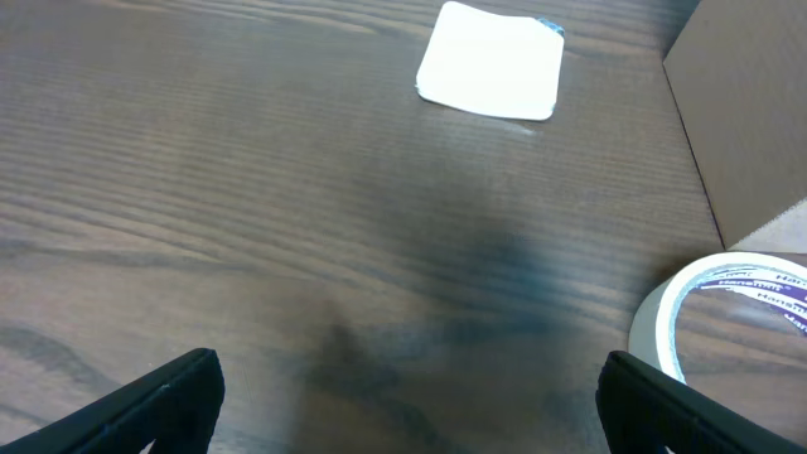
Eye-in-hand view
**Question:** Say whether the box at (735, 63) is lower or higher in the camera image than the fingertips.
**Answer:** higher

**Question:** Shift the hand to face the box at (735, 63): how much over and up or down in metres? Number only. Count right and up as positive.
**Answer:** +0.157, +0.058

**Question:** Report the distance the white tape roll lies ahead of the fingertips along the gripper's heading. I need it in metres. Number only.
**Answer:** 0.074

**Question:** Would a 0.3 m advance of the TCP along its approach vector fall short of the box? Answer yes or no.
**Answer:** no

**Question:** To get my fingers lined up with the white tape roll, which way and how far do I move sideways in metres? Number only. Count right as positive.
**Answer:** +0.147

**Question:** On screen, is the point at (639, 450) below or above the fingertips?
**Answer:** below

